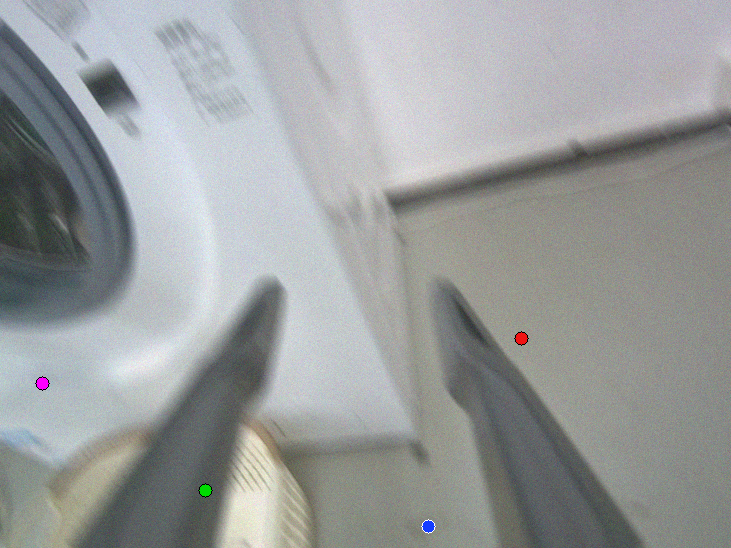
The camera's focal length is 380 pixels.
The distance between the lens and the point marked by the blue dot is 42.6 cm.
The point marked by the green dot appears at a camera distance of 5.8 cm.
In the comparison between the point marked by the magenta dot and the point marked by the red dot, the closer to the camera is the point marked by the magenta dot.
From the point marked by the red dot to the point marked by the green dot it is 56.8 cm.
